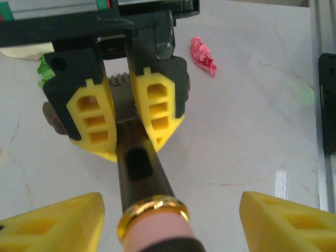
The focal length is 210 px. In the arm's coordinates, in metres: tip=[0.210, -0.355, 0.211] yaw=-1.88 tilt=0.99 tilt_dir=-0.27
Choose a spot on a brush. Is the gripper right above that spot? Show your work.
Brush: at (139, 163)
Going straight down, the gripper lands at: (171, 202)
Error right in the picture ≈ -0.016 m
Error up in the picture ≈ 0.018 m
Picture right, in the arm's axes = (cos(yaw), sin(yaw)) = (cos(-1.88), sin(-1.88)) = (-0.304, -0.953)
Picture up, in the arm's axes = (-sin(yaw), cos(yaw)) = (0.953, -0.304)
Move = error right × picture right + error up × picture up = -0.016 × (-0.304, -0.953) + 0.018 × (0.953, -0.304) = (0.022, 0.010) m
Target = tip + move = (0.210, -0.355) + (0.022, 0.010) = (0.232, -0.345) m
Length of the move = √(0.022² + 0.010²) = 0.024 m
Lined up (within 0.02 m)? 0.024 ≥ 0.02, so no
